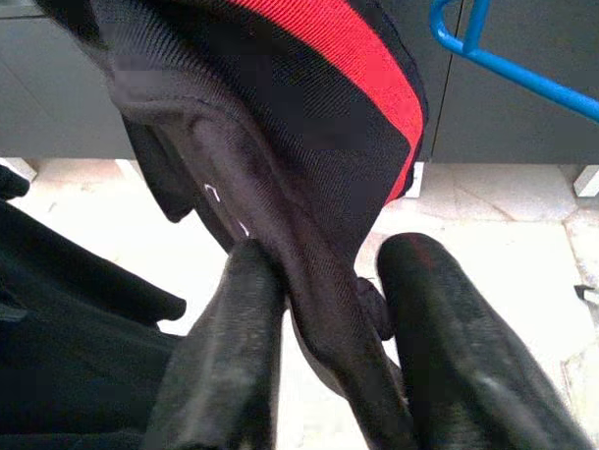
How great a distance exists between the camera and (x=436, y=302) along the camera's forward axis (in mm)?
67

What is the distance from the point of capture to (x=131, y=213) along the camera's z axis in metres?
1.025

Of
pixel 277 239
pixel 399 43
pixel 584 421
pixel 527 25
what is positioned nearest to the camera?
pixel 277 239

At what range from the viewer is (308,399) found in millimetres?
711

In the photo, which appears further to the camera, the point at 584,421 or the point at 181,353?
the point at 584,421

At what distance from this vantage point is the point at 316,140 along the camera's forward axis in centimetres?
10.4

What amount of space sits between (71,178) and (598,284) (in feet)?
4.283

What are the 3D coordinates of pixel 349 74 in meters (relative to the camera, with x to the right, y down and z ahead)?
(0.013, -0.040, 0.105)

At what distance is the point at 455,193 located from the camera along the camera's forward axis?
2.952 ft

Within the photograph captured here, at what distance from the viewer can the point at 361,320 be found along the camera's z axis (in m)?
0.080

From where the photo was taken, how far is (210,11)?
86 millimetres

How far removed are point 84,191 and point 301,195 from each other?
1163 millimetres

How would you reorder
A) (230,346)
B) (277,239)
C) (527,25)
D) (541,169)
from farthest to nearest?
(541,169) → (527,25) → (277,239) → (230,346)

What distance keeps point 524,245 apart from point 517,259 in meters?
0.039

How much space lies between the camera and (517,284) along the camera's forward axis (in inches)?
30.46

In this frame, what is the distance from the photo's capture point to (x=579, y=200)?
84.1 centimetres

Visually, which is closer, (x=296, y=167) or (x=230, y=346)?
(x=230, y=346)

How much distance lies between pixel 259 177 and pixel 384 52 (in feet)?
0.176

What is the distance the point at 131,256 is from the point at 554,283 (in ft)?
3.029

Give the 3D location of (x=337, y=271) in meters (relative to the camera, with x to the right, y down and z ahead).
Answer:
(0.008, 0.010, 0.083)

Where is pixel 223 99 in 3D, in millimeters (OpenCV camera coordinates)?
(-17, -27, 86)

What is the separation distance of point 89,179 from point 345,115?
117.6 centimetres

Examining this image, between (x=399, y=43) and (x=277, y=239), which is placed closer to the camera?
(x=277, y=239)
